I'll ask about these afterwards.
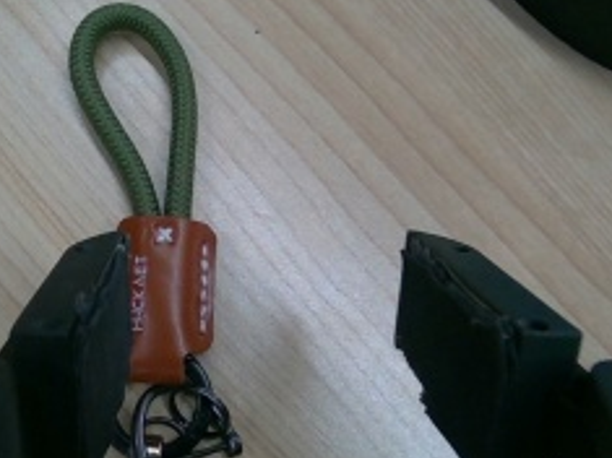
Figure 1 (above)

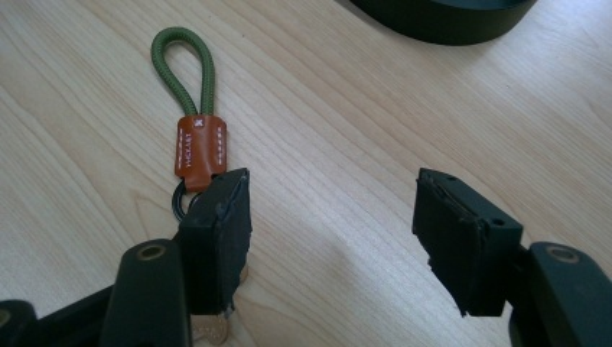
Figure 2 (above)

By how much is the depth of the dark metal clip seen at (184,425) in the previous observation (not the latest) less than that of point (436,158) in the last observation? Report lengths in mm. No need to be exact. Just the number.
48
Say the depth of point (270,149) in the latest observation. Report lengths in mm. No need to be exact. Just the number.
173
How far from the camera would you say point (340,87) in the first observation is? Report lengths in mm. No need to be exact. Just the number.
170
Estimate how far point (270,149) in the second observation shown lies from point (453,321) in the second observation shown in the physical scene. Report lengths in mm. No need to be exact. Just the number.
126
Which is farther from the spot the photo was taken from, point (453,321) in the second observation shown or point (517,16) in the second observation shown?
point (517,16) in the second observation shown
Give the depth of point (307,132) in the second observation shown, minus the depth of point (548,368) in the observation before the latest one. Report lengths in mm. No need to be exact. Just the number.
104
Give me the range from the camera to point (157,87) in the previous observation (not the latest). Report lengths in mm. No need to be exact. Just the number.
158
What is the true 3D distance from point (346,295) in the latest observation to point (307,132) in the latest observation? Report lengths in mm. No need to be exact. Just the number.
88
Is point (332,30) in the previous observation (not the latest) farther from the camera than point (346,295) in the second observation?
Yes.
